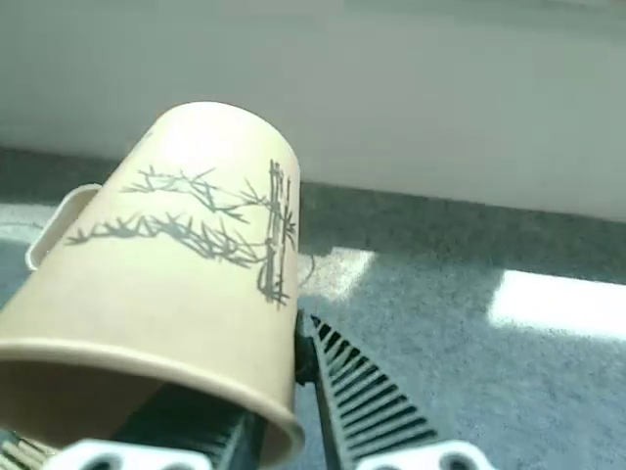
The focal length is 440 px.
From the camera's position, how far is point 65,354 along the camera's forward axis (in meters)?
0.07

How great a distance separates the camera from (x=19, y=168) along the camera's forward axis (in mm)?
551

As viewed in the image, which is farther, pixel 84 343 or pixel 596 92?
pixel 596 92

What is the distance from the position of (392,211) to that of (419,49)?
0.18 metres

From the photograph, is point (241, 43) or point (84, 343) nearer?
point (84, 343)

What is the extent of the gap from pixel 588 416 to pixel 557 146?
27.6 cm

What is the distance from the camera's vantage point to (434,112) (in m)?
0.47

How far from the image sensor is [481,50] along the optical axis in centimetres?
42.2

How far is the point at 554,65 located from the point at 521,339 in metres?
0.26

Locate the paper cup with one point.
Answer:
(186, 285)

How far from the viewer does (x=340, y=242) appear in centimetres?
49.3

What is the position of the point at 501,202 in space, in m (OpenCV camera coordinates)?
(0.218, -0.041, 0.546)

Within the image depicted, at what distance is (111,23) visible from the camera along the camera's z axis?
44.6 centimetres

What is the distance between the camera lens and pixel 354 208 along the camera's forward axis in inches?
20.94

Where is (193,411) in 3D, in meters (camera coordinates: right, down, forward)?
(-0.026, 0.034, 0.086)

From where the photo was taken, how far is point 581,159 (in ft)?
1.61

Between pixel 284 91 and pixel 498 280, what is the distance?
30.4 cm

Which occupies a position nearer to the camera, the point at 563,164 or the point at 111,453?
the point at 111,453
